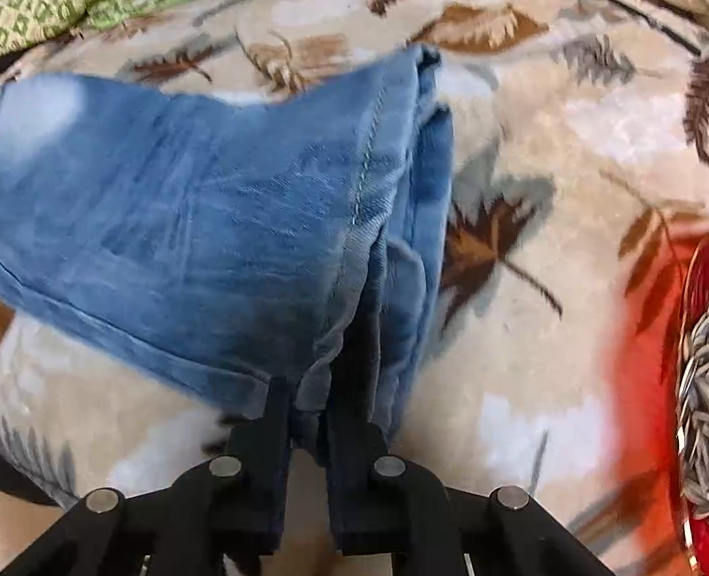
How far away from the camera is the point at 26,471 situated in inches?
6.74

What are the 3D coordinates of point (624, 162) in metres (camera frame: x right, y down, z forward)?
(0.184, -0.081, 0.214)

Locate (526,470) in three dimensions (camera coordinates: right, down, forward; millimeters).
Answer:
(71, 73, 140)

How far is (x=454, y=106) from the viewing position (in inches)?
6.70

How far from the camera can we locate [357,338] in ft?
0.41

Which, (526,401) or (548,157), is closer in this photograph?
(526,401)

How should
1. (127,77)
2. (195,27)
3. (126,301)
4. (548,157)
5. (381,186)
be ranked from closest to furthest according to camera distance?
(381,186)
(126,301)
(548,157)
(127,77)
(195,27)

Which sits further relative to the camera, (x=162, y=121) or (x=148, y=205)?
(x=162, y=121)

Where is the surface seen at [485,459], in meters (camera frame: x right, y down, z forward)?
(0.054, 0.068, 0.144)

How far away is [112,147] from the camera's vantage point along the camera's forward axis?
0.720 feet

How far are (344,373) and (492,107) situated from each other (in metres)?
0.15

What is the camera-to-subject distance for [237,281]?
157mm

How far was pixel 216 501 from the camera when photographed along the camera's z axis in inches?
2.65

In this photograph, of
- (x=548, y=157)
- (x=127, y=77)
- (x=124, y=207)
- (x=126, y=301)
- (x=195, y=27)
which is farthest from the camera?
(x=195, y=27)

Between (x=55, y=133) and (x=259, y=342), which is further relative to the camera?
(x=55, y=133)

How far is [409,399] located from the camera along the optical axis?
6.31 inches

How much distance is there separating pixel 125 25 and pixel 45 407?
0.53m

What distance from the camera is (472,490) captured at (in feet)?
0.46

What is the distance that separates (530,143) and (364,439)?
217 millimetres

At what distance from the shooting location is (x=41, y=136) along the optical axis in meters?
0.23

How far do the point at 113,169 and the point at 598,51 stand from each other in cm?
39.3

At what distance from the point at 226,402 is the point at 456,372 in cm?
9.8

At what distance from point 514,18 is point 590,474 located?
380mm
